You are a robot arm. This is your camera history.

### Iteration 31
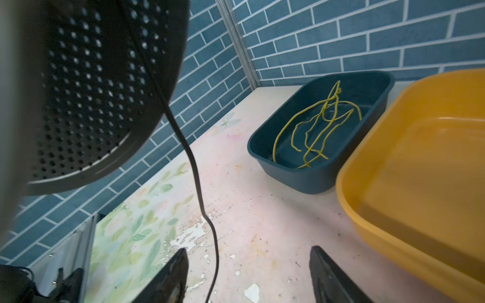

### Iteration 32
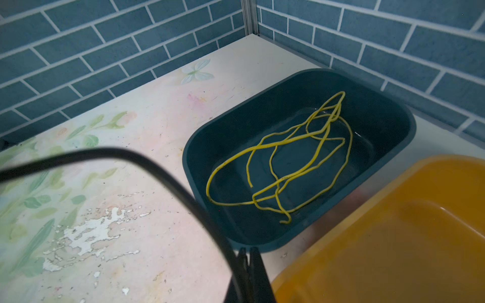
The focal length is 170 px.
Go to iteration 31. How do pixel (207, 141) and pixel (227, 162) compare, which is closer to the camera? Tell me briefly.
Pixel (227, 162), by the look of it.
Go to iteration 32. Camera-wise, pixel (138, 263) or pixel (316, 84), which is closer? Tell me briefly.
pixel (138, 263)

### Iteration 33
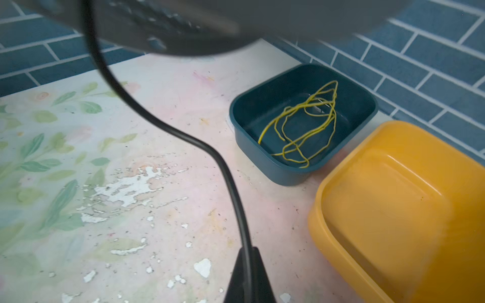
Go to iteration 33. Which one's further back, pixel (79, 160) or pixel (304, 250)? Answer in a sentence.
The farther one is pixel (79, 160).
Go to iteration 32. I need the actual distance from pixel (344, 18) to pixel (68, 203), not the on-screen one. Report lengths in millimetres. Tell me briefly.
About 569 millimetres.
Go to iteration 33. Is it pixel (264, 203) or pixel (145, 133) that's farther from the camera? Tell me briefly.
Looks like pixel (145, 133).
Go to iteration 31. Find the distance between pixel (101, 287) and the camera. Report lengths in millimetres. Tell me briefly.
Somewhere near 322 millimetres.
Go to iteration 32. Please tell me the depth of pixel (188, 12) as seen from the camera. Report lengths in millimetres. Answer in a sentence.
The camera is 461 millimetres from pixel (188, 12).
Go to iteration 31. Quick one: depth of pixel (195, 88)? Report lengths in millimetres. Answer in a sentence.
That's 626 millimetres.
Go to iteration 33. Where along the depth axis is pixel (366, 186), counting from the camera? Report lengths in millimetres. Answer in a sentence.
The depth is 275 millimetres.
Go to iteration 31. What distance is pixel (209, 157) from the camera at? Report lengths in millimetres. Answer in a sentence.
It's roughly 479 millimetres from the lens.
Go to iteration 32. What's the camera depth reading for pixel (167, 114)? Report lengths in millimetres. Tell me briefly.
366 millimetres from the camera.
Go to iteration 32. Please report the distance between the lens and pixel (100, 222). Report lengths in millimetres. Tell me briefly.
246 millimetres, roughly.
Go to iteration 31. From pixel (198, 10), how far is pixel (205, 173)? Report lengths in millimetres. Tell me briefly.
Approximately 518 millimetres.
